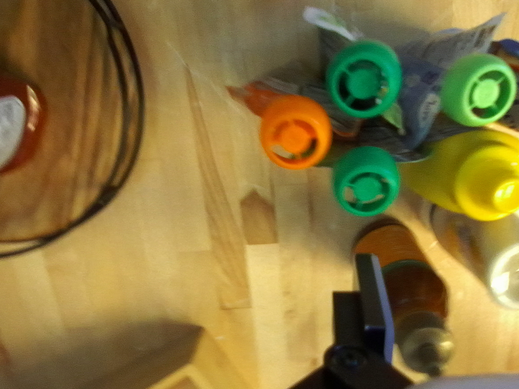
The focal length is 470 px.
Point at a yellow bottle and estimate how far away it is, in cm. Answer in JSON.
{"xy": [473, 176], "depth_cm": 23.7}
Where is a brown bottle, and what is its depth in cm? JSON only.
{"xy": [417, 292], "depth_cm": 28.3}
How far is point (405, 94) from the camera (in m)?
0.27
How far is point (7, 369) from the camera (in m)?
0.43
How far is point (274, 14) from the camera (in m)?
0.33
